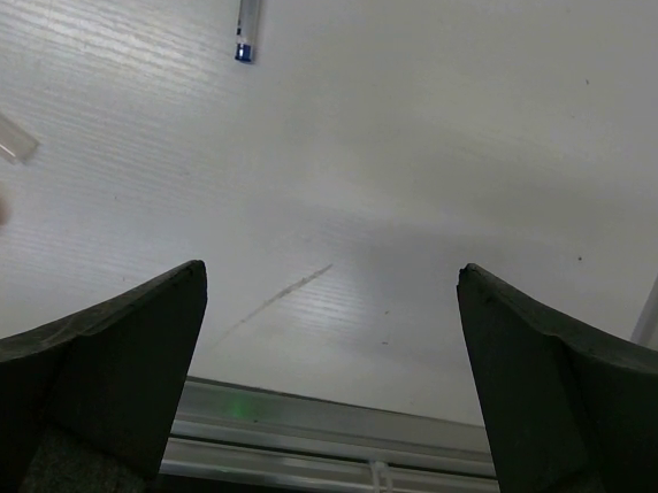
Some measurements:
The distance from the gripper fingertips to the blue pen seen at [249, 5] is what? 6.0 inches.
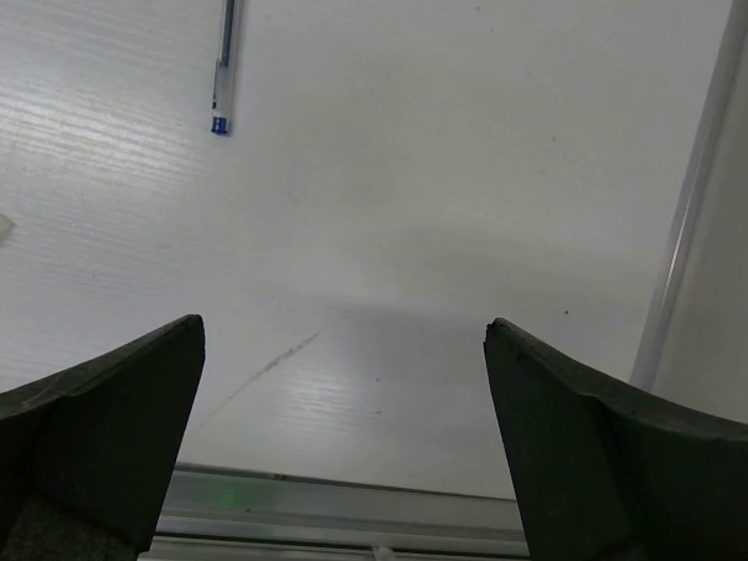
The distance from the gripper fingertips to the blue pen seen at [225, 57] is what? 6.8 inches.
